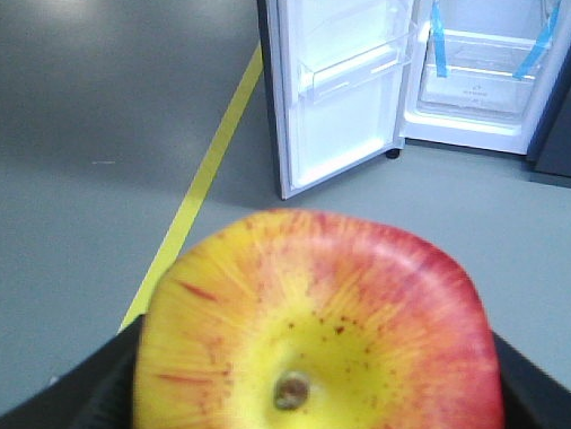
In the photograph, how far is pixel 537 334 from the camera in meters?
1.25

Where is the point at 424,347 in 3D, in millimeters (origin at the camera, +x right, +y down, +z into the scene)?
(23, 22, 91)

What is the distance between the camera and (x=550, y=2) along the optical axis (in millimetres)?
1409

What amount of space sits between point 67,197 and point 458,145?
1.13 meters

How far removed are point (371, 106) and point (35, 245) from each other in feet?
3.10

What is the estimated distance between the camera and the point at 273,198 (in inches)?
60.81

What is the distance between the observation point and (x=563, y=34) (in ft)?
4.19

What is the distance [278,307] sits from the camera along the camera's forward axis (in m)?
0.09

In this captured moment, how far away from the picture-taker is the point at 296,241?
0.10 m

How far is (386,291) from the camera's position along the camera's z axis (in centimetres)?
9.5

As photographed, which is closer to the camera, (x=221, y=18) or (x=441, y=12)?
(x=441, y=12)

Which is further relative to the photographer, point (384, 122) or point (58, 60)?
point (58, 60)

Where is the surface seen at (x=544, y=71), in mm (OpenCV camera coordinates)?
(646, -357, 1369)

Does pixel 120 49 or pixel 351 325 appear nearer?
pixel 351 325

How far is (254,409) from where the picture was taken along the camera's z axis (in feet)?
0.29

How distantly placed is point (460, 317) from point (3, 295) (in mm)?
1509

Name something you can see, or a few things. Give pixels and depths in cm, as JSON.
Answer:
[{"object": "apple", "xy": [314, 360], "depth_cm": 9.3}]

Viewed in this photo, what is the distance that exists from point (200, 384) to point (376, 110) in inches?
54.68
